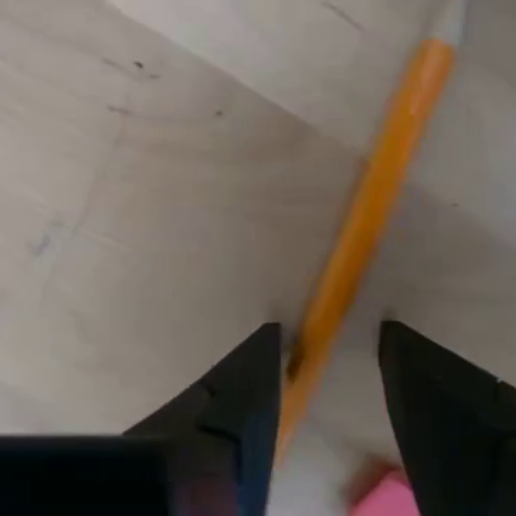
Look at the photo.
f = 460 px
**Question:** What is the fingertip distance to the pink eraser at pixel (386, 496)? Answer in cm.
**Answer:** about 4.6 cm

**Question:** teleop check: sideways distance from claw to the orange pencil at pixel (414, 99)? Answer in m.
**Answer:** right by 0.016 m

